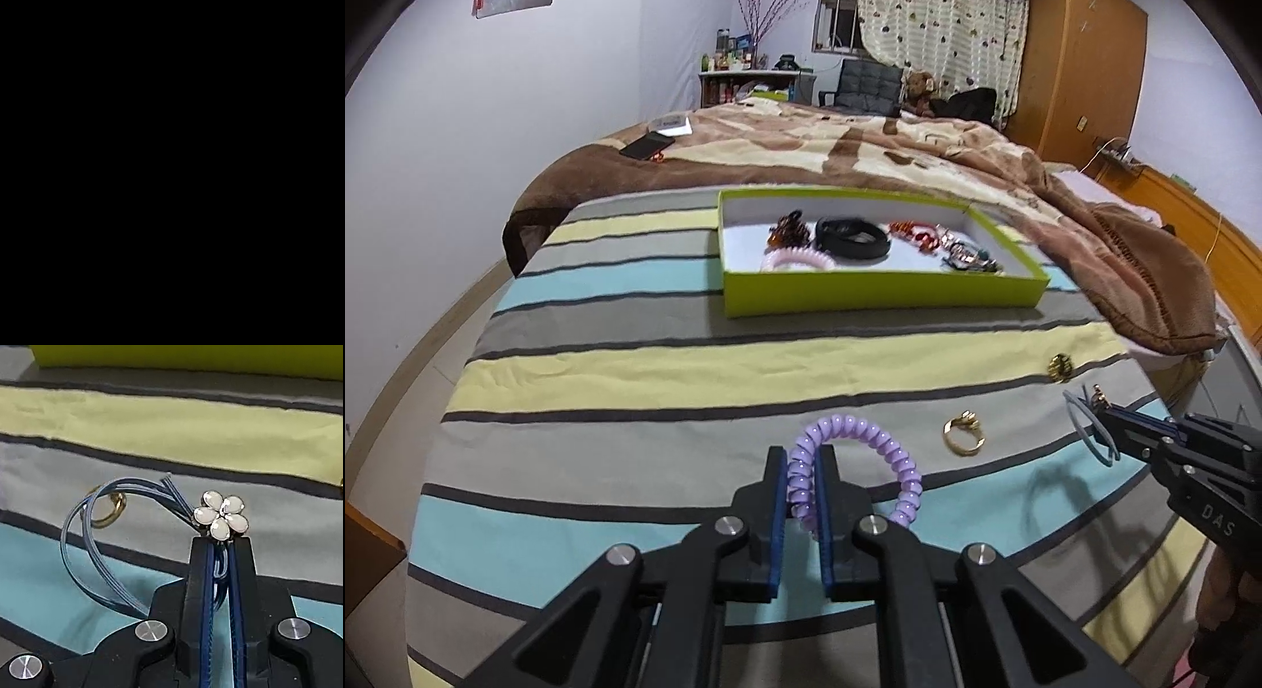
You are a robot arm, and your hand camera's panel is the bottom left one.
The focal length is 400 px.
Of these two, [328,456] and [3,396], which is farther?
[3,396]

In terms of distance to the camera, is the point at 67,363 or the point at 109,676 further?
the point at 67,363

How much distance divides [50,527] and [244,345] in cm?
14.3

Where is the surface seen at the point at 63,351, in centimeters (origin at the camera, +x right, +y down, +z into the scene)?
(-7.8, -11.2, 25.9)

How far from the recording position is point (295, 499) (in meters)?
0.170

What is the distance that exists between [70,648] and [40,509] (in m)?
0.075

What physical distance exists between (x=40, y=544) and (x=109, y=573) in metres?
0.046

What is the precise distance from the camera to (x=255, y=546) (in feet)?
0.533

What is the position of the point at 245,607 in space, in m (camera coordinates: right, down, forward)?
(0.016, 0.021, 0.090)

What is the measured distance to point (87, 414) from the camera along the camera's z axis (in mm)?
232

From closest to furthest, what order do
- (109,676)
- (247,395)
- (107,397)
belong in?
(109,676)
(247,395)
(107,397)

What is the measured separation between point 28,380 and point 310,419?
0.202m

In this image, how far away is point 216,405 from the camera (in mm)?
213

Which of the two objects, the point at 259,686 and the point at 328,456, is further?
the point at 328,456

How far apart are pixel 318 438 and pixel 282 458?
2.2cm

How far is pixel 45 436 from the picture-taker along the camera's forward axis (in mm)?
228

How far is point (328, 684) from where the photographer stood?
65mm

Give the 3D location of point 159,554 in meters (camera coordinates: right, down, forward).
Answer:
(-0.005, 0.016, 0.169)

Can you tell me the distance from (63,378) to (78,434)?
6.8cm

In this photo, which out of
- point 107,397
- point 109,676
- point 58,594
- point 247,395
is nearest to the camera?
point 109,676

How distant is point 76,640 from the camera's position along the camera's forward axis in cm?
15.5

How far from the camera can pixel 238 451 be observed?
7.58 inches

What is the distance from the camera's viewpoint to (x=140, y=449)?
20.6 cm
